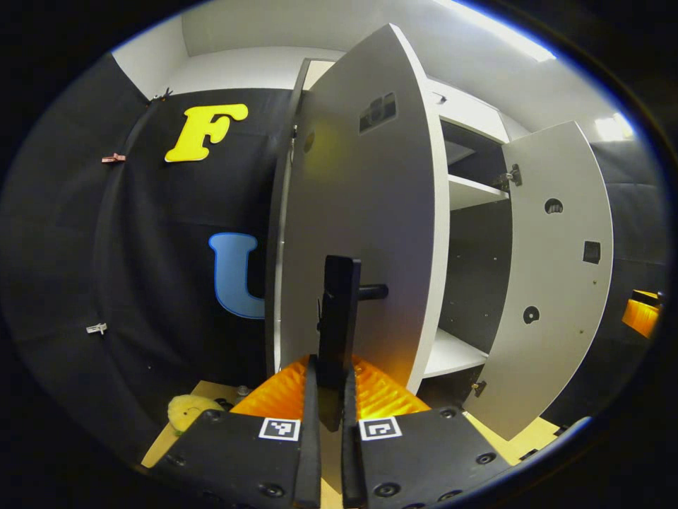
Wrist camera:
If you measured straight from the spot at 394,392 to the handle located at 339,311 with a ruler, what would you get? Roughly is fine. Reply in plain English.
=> Somewhere around 2 inches.
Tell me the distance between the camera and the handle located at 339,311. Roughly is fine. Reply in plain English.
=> It's about 4 inches away.
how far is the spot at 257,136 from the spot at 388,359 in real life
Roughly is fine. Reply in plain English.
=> Around 32 inches.
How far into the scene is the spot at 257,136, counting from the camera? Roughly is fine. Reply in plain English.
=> The spot at 257,136 sits about 26 inches away.
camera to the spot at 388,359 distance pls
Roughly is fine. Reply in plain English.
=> It's about 5 inches away.
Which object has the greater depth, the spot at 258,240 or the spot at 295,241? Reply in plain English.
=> The spot at 258,240, I'd say.
